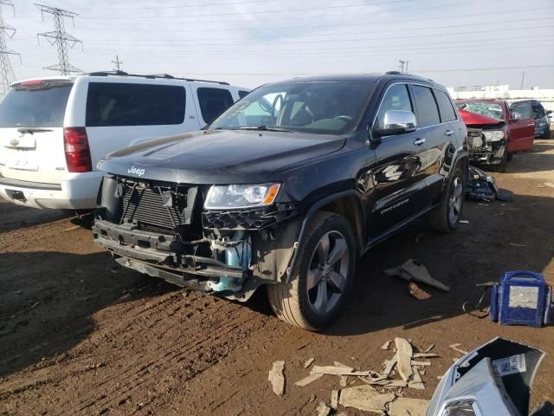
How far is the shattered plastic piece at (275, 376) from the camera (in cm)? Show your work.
Edges: (277, 360), (277, 395)
True span ≈ 23.1 cm
Span in the image = 395 - 360 = 35 px
Focal length ≈ 430 px
Distance = focal length × true span / span in the image = 430 × 23.1 / 35 = 283.8 cm
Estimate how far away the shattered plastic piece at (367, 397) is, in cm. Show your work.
Edges: (341, 390), (392, 401)
True span ≈ 31.6 cm
Span in the image = √((392 - 341)² + (401 - 390)²) = 52 px
Distance = focal length × true span / span in the image = 430 × 31.6 / 52 = 261.3 cm
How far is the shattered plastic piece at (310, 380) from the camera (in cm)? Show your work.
Edges: (297, 386), (320, 373)
True span ≈ 17.3 cm
Span in the image = √((320 - 297)² + (386 - 373)²) = 26 px
Distance = focal length × true span / span in the image = 430 × 17.3 / 26 = 286.1 cm
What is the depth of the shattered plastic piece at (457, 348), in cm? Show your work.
Edges: (449, 344), (466, 353)
True span ≈ 14.0 cm
Span in the image = √((466 - 449)² + (353 - 344)²) = 19 px
Distance = focal length × true span / span in the image = 430 × 14.0 / 19 = 316.8 cm
